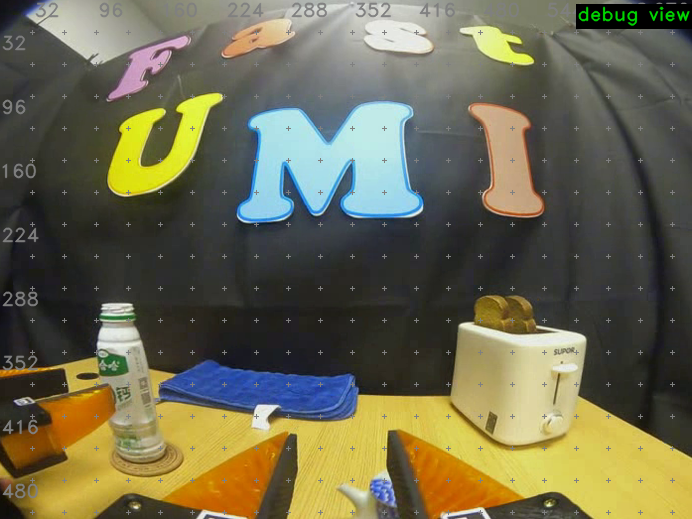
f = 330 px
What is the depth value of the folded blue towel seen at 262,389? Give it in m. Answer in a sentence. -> The camera is 0.471 m from the folded blue towel seen at 262,389.
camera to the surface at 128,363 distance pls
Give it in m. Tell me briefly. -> Around 0.231 m.
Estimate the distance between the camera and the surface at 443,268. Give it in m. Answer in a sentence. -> The surface at 443,268 sits about 0.559 m away.
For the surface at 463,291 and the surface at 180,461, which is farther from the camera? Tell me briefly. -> the surface at 463,291
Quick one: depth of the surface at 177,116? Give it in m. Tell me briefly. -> Around 0.662 m.
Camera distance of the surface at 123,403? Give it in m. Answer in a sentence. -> I'd estimate 0.219 m.
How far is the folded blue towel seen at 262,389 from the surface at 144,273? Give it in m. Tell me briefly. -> roughly 0.399 m
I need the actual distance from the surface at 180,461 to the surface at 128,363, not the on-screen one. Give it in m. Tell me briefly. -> Looks like 0.145 m.
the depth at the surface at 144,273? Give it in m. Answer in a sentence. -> The camera is 0.599 m from the surface at 144,273.
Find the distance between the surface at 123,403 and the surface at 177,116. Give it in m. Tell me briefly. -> Looks like 0.767 m.
